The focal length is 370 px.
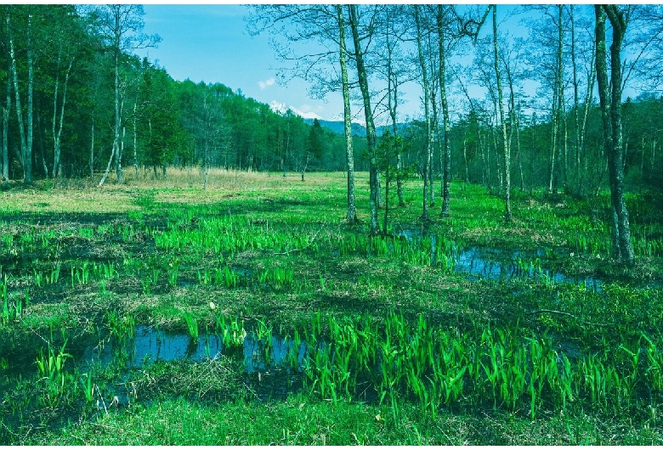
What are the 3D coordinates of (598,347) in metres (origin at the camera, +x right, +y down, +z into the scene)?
(3.33, 1.53, 4.65)

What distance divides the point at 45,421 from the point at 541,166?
4056 cm

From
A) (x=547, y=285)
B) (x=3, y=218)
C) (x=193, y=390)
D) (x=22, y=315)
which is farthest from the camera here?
(x=3, y=218)

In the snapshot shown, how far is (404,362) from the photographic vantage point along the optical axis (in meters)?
3.94

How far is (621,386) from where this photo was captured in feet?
11.8

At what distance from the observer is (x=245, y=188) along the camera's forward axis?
3284 centimetres

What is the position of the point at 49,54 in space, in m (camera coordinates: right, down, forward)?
(-19.18, -11.60, 25.45)

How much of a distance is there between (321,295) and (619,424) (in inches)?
169

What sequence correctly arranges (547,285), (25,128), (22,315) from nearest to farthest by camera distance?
(22,315) → (547,285) → (25,128)

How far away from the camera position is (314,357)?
4.24m

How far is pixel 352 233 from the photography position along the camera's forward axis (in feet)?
40.4

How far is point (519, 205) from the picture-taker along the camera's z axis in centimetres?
2120

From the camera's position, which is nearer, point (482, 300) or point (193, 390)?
point (193, 390)

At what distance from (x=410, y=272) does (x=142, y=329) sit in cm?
513

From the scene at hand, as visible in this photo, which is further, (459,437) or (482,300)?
(482,300)

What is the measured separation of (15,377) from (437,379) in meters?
4.33

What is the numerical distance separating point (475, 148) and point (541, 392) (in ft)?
192

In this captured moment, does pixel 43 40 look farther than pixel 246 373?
Yes

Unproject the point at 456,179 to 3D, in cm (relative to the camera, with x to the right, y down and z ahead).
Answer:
(2091, -764, 6278)

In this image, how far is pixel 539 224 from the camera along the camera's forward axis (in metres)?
14.2

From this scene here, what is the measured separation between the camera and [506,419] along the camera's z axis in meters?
3.27

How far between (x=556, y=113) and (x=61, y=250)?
27.3 meters

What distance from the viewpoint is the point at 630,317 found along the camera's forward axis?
17.9ft
